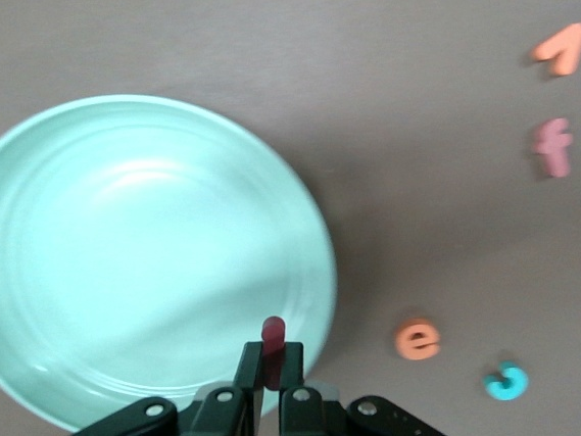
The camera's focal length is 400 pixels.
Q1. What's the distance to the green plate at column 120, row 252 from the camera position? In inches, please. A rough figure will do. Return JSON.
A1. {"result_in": 9}

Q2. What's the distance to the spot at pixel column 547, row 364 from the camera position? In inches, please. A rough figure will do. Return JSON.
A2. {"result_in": 10}

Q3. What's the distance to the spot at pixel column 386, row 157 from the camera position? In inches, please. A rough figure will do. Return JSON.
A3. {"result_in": 9}

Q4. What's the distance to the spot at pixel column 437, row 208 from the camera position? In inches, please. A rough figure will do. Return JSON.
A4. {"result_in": 9}

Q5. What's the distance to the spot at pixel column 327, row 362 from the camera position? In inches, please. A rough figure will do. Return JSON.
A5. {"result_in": 10}

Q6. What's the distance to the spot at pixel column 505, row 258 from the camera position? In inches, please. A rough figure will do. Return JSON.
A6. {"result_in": 9}

